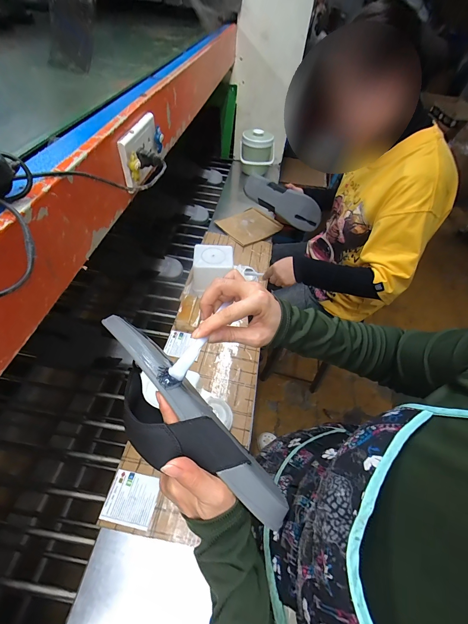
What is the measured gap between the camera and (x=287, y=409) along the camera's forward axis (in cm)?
143.0

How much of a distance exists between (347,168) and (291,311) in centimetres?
175.9

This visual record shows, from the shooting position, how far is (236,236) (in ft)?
3.253

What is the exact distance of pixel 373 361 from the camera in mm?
389

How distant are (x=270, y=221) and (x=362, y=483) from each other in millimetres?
1013

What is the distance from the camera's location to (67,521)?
2.318 feet

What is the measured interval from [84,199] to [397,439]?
39.5cm

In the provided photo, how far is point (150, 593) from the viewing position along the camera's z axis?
42.7 centimetres

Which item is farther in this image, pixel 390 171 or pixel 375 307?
pixel 375 307

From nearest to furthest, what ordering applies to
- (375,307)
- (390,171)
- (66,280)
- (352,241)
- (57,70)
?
(66,280)
(57,70)
(390,171)
(352,241)
(375,307)

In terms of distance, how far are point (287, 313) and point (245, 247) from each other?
692mm

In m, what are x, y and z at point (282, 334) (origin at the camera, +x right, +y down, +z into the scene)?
(0.055, 0.025, 0.308)

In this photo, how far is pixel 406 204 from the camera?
1.943 feet

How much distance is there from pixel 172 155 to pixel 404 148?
3.040ft

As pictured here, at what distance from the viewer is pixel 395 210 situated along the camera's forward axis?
60.9 centimetres

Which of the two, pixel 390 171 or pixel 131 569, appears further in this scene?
pixel 390 171

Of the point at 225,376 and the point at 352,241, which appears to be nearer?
the point at 225,376

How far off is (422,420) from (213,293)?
0.221 meters

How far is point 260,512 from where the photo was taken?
23.6 cm

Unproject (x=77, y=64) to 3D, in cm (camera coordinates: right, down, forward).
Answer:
(-22.2, -35.3, 38.8)

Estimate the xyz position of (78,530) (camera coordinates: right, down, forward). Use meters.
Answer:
(-0.398, 0.561, 0.699)

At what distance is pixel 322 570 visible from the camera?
181 mm

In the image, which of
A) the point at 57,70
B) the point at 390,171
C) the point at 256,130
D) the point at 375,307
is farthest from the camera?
the point at 256,130
